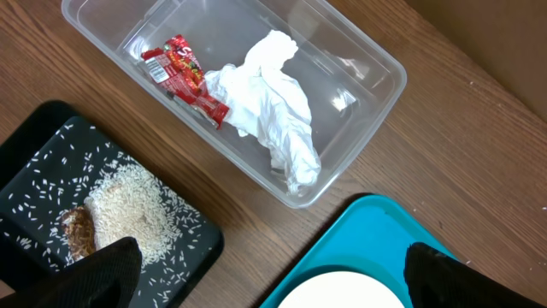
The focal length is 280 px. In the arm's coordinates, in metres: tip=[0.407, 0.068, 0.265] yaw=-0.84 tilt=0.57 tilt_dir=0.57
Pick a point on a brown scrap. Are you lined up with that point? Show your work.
Brown scrap: at (79, 231)
Spot straight below the gripper: (252, 203)
Offset right in the image ≈ -0.204 m
Offset up in the image ≈ -0.032 m
Image right, in the arm's axes = (cos(yaw), sin(yaw)) = (cos(-0.84), sin(-0.84)) = (0.667, -0.745)
Image up, in the arm's axes = (-sin(yaw), cos(yaw)) = (0.745, 0.667)
Move = offset right × image right + offset up × image up = -0.204 × (0.667, -0.745) + (-0.032) × (0.745, 0.667) = (-0.160, 0.131) m
Target = tip + move = (0.407, 0.068) + (-0.160, 0.131) = (0.247, 0.199) m
Length of the move = √((-0.160)² + 0.131²) = 0.207 m
Lined up (within 0.02 m)? 0.207 ≥ 0.02, so no
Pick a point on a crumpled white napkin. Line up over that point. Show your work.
Crumpled white napkin: at (273, 111)
Spot straight below the gripper: (252, 203)
Offset right in the image ≈ 0.021 m
Offset up in the image ≈ 0.107 m
Image right, in the arm's axes = (cos(yaw), sin(yaw)) = (cos(-0.84), sin(-0.84)) = (0.667, -0.745)
Image up, in the arm's axes = (-sin(yaw), cos(yaw)) = (0.745, 0.667)
Move = offset right × image right + offset up × image up = 0.021 × (0.667, -0.745) + 0.107 × (0.745, 0.667) = (0.094, 0.056) m
Target = tip + move = (0.407, 0.068) + (0.094, 0.056) = (0.501, 0.124) m
Length of the move = √(0.094² + 0.056²) = 0.109 m
Lined up before moving (within 0.02 m)? 0.109 ≥ 0.02, so no
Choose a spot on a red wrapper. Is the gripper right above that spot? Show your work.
Red wrapper: at (185, 77)
Spot straight below the gripper: (252, 203)
Offset right in the image ≈ -0.089 m
Offset up in the image ≈ 0.157 m
Image right, in the arm's axes = (cos(yaw), sin(yaw)) = (cos(-0.84), sin(-0.84)) = (0.667, -0.745)
Image up, in the arm's axes = (-sin(yaw), cos(yaw)) = (0.745, 0.667)
Move = offset right × image right + offset up × image up = -0.089 × (0.667, -0.745) + 0.157 × (0.745, 0.667) = (0.058, 0.171) m
Target = tip + move = (0.407, 0.068) + (0.058, 0.171) = (0.465, 0.239) m
Length of the move = √(0.058² + 0.171²) = 0.181 m
Lined up (within 0.02 m)? 0.181 ≥ 0.02, so no
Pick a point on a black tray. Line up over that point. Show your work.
Black tray: at (43, 154)
Spot straight below the gripper: (252, 203)
Offset right in the image ≈ -0.265 m
Offset up in the image ≈ 0.059 m
Image right, in the arm's axes = (cos(yaw), sin(yaw)) = (cos(-0.84), sin(-0.84)) = (0.667, -0.745)
Image up, in the arm's axes = (-sin(yaw), cos(yaw)) = (0.745, 0.667)
Move = offset right × image right + offset up × image up = -0.265 × (0.667, -0.745) + 0.059 × (0.745, 0.667) = (-0.133, 0.237) m
Target = tip + move = (0.407, 0.068) + (-0.133, 0.237) = (0.274, 0.305) m
Length of the move = √((-0.133)² + 0.237²) = 0.272 m
Lined up before moving (within 0.02 m)? 0.272 ≥ 0.02, so no
